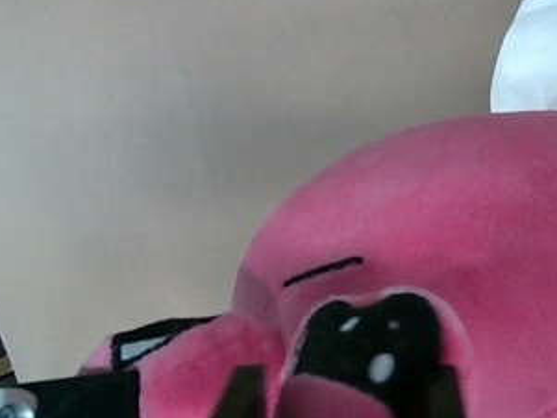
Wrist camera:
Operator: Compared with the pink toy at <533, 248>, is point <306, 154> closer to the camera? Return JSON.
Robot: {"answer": false}
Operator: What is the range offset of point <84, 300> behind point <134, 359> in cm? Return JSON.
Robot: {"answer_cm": 101}
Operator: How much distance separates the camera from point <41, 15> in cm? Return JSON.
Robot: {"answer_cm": 98}
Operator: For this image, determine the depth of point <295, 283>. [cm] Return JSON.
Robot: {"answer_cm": 20}
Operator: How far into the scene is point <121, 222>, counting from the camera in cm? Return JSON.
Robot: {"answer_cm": 106}
